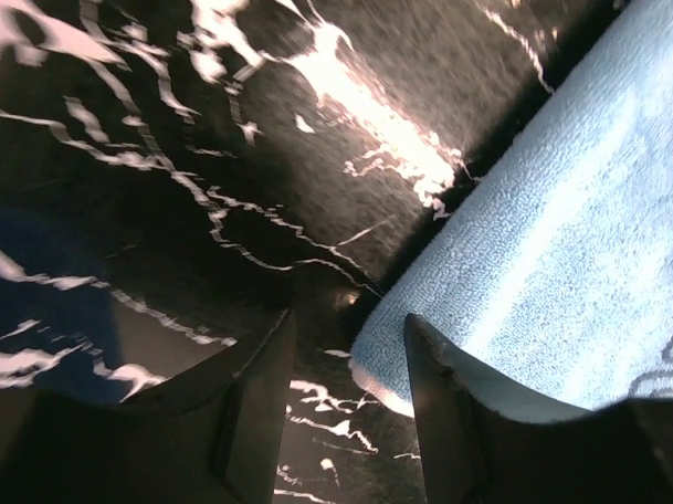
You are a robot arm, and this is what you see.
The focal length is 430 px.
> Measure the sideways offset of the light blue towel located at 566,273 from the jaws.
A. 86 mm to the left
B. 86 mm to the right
B. 86 mm to the right
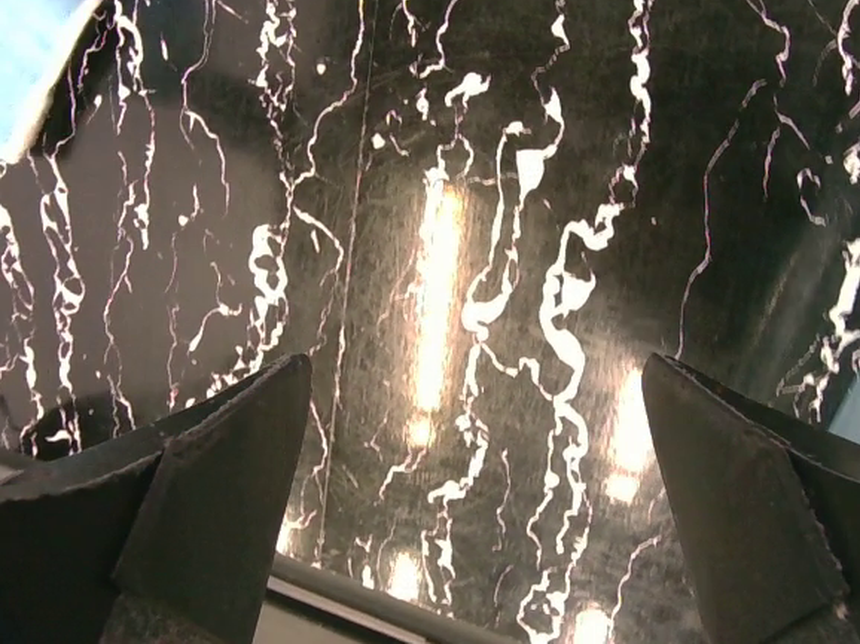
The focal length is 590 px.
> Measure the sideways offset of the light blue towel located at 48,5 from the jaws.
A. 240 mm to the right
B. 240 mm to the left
B. 240 mm to the left
